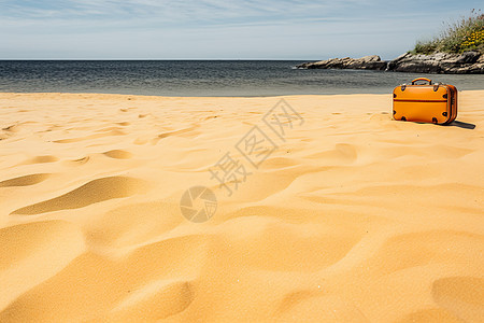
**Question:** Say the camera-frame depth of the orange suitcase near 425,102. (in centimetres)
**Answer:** Approximately 340.3 cm.

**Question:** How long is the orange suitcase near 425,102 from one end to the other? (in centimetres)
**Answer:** I make the orange suitcase near 425,102 about 55.0 cm.

